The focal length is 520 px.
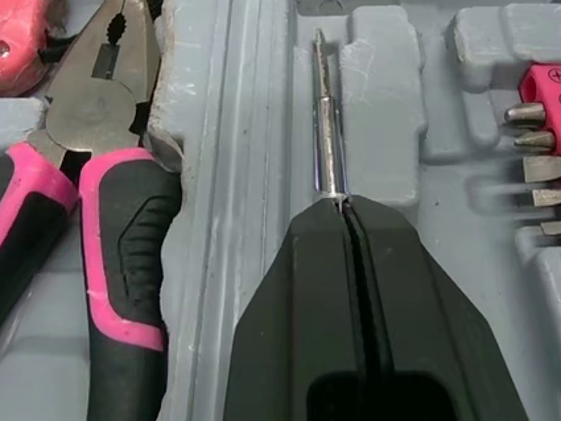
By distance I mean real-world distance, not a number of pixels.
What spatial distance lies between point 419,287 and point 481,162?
0.225 feet

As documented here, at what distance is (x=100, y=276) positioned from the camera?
104 mm

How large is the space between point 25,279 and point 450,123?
4.15 inches

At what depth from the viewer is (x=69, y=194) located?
120mm

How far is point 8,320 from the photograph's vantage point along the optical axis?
114 mm

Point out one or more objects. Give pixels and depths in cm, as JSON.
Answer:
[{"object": "thin screwdriver shaft", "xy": [328, 118], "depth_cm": 12.3}]

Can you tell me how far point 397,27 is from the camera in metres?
0.132

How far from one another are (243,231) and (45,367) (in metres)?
0.049

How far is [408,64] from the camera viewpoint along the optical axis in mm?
126

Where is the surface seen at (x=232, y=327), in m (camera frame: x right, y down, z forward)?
(-0.009, 0.022, 0.098)

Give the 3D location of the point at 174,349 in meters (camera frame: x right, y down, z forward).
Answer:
(-0.020, 0.026, 0.100)

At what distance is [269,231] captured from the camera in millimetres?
106

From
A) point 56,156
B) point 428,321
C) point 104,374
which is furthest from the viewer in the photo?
point 56,156

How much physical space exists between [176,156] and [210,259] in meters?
0.031

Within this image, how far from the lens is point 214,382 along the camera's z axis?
0.312ft

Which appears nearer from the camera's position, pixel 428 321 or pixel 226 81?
pixel 428 321

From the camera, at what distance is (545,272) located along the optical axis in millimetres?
104

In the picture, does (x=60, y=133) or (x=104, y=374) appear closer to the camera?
(x=104, y=374)
